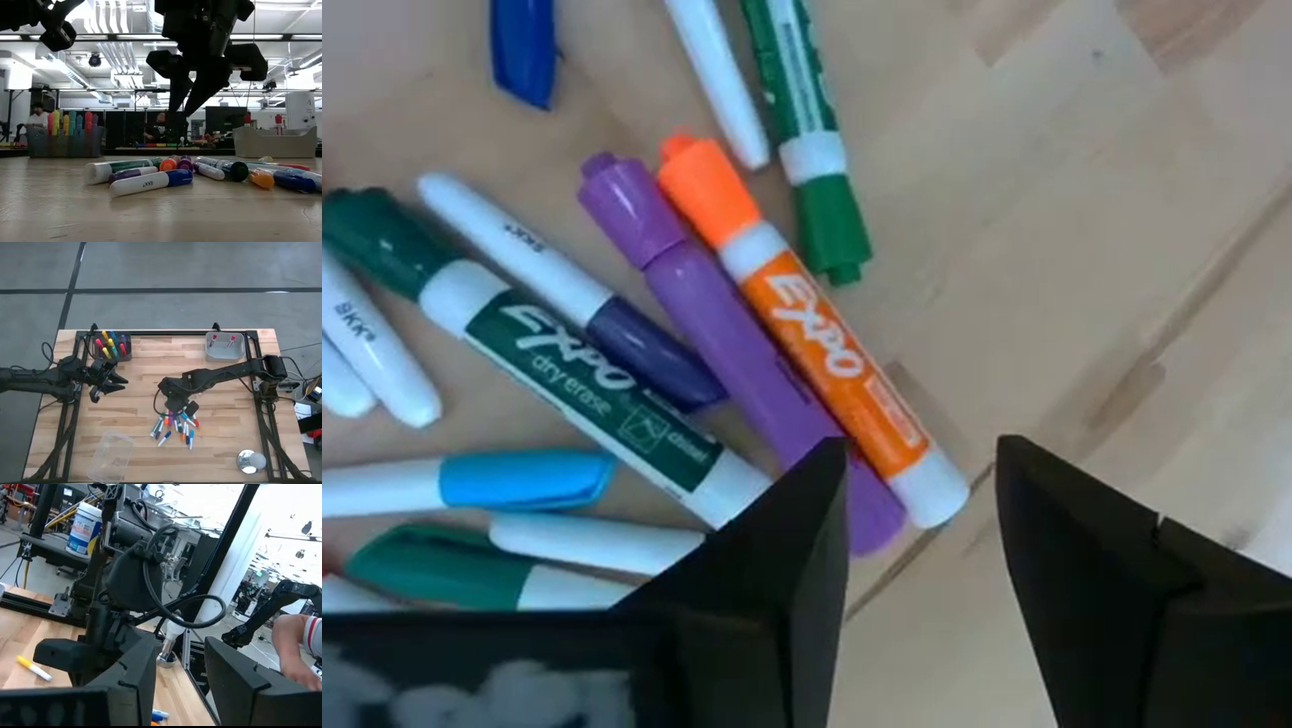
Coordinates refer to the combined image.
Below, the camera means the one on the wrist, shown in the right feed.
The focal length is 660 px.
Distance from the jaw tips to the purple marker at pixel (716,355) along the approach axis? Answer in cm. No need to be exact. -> 6
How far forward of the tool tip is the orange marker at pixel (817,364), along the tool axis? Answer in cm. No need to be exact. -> 6
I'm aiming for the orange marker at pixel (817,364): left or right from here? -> left
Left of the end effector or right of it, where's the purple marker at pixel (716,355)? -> left
